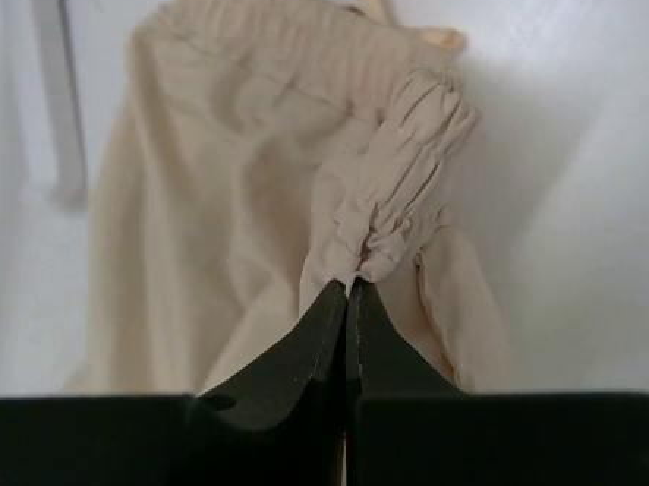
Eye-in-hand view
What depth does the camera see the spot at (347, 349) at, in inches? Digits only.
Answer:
3.9
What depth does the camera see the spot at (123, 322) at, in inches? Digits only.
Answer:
12.7
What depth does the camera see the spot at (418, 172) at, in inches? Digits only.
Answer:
6.5
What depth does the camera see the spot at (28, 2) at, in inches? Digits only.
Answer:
13.4
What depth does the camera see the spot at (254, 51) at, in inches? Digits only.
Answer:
10.6
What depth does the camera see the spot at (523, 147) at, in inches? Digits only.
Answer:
10.1
